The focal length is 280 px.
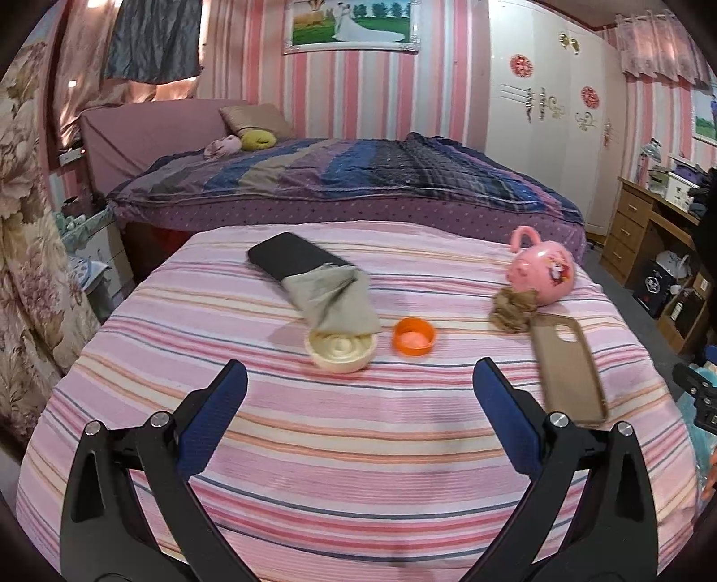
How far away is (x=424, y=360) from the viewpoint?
234mm

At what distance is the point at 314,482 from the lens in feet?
0.461

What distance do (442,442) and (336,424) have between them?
7.7cm

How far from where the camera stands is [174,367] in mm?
205

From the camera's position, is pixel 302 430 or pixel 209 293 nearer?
pixel 302 430

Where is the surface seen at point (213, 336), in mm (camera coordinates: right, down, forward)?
(-143, 51, 244)

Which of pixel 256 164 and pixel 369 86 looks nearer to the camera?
pixel 256 164

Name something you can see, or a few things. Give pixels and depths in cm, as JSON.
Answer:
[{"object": "phone case", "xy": [568, 367], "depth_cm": 20.9}]

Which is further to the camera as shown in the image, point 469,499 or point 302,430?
point 302,430

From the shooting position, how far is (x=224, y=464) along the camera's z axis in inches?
5.58

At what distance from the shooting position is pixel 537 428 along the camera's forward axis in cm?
6.1

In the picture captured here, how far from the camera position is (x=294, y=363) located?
22.7 centimetres

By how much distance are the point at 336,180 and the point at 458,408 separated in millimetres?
796

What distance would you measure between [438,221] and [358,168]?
1.087ft

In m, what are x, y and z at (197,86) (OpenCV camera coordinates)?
(-1.274, -1.581, 1.494)

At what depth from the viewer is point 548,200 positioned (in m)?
0.777

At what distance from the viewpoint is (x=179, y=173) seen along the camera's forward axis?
3.341ft

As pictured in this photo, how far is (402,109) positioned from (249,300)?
8.712 ft
